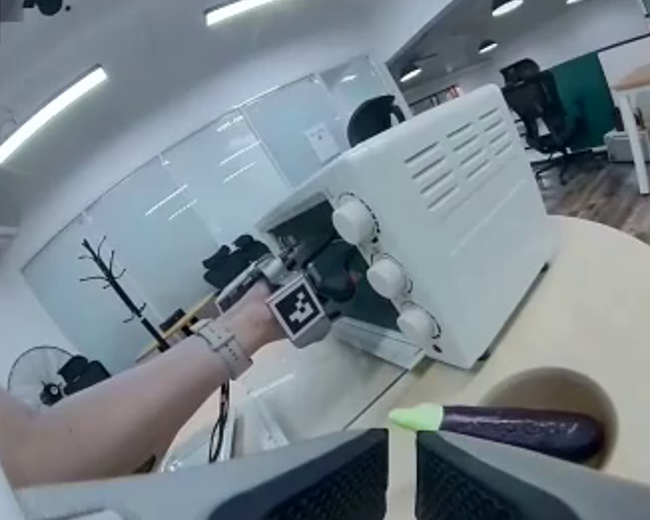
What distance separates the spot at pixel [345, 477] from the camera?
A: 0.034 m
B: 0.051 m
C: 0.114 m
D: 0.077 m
D

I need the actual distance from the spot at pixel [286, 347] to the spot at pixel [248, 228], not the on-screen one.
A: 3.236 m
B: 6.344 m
A

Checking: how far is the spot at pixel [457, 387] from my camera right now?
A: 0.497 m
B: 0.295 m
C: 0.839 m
B

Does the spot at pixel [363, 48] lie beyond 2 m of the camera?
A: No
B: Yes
B

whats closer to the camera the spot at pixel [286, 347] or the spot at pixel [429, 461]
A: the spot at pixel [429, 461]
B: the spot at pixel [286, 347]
A

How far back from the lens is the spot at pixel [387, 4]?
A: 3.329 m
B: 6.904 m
A

